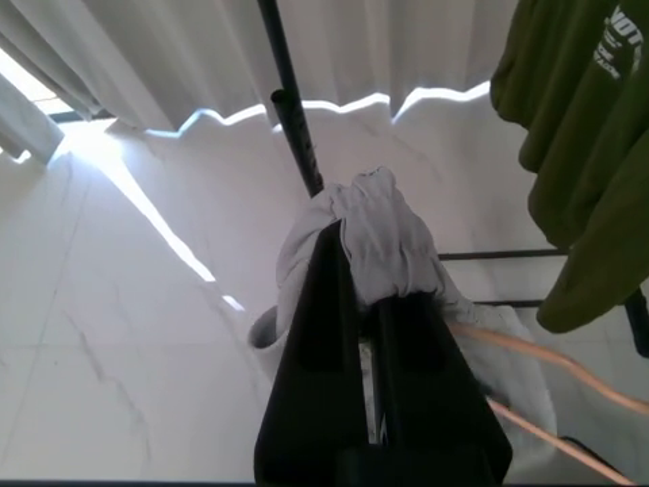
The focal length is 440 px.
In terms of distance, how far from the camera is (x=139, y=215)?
57.68 inches

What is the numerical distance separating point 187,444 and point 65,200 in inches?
38.79

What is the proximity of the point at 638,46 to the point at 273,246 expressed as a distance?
1008 millimetres

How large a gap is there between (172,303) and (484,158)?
105.6 centimetres

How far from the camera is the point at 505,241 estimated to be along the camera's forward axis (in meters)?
1.246

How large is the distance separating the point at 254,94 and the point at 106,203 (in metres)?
0.645

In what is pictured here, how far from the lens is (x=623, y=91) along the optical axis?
1.747 ft

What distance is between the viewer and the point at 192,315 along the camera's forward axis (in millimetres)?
1277

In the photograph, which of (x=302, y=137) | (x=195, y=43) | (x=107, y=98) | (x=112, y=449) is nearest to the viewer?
(x=302, y=137)

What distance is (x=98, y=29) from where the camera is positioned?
122.1cm

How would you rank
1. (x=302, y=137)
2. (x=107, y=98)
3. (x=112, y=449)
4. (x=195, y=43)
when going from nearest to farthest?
(x=302, y=137) → (x=112, y=449) → (x=195, y=43) → (x=107, y=98)

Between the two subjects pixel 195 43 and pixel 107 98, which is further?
pixel 107 98

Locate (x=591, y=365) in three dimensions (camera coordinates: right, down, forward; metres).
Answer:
(0.652, 0.300, 1.068)

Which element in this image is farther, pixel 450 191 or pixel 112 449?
pixel 450 191

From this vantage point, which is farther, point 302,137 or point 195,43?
point 195,43

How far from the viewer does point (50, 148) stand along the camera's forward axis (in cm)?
164.7

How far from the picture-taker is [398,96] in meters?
1.442

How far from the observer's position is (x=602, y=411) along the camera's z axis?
1.021 m

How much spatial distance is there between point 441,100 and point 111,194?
46.77 inches

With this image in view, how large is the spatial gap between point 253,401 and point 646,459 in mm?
921

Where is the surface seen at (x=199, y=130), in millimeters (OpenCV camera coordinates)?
(-458, -412, 1586)

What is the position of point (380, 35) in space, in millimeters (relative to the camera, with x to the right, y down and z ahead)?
(161, -600, 1263)

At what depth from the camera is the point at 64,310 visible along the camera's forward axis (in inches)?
52.83
